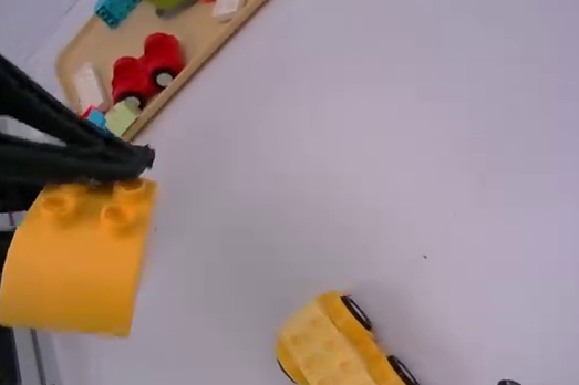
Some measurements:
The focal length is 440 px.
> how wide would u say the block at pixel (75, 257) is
about 3.4 cm
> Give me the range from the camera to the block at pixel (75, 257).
about 11.2 cm
